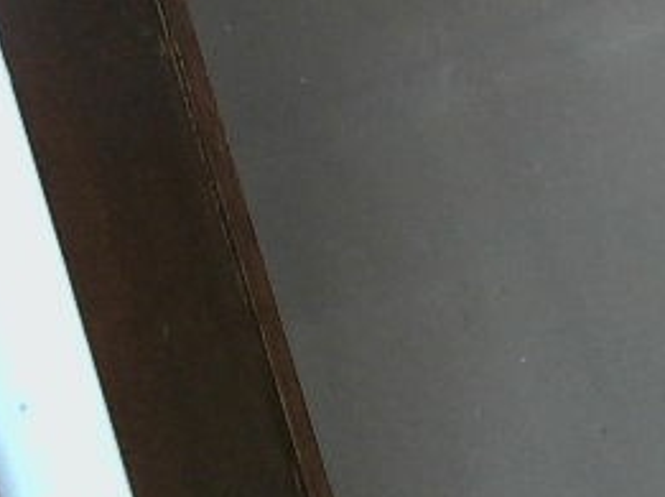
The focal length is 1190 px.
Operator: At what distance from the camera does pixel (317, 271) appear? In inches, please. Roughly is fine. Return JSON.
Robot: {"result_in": 11}
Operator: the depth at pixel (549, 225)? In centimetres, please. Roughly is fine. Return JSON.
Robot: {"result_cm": 26}
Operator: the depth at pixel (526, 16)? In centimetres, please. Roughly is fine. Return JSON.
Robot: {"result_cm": 25}
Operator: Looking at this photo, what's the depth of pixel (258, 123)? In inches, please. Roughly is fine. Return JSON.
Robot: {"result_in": 11}
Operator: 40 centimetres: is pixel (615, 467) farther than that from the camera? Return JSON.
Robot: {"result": false}
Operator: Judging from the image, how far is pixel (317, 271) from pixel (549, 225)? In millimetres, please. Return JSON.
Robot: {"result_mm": 56}
